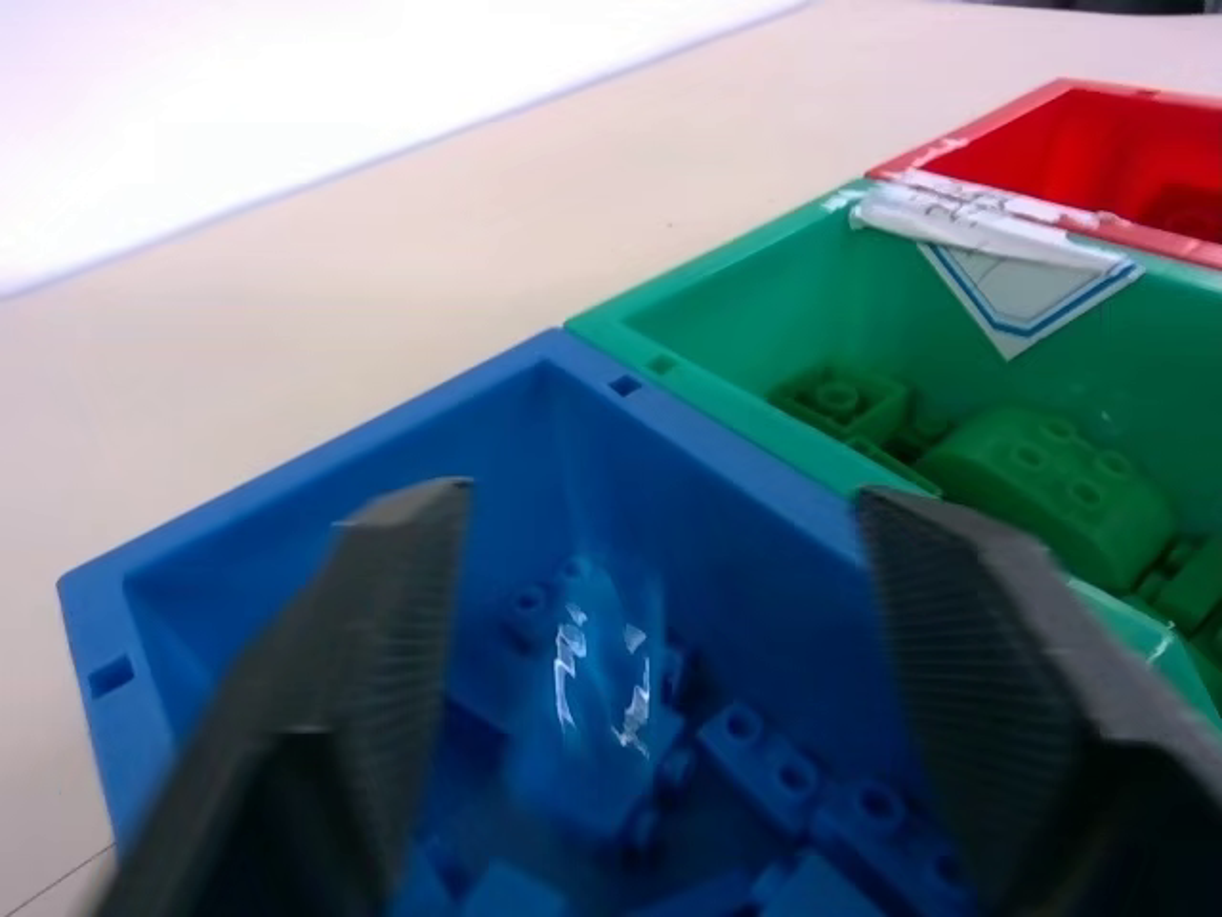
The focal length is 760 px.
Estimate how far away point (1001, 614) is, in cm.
6.8
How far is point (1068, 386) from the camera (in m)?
0.205
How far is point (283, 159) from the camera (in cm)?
50.0
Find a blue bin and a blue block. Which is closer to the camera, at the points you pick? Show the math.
Blue bin: pixel (146, 629), depth ≈ 13.2 cm
Blue block: pixel (778, 778), depth ≈ 15.3 cm
Comparison: 13.2 < 15.3
Closer to the camera: blue bin
